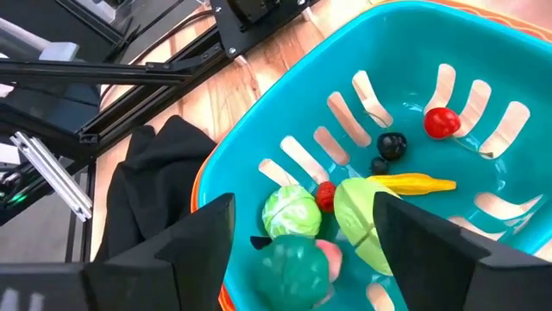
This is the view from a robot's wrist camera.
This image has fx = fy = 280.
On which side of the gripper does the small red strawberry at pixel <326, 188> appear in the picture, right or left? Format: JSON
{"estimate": "right"}
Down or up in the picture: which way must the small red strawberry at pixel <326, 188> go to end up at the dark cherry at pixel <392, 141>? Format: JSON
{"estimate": "up"}
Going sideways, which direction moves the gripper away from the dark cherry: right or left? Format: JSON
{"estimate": "left"}
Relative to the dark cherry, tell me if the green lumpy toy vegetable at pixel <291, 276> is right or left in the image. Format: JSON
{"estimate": "left"}
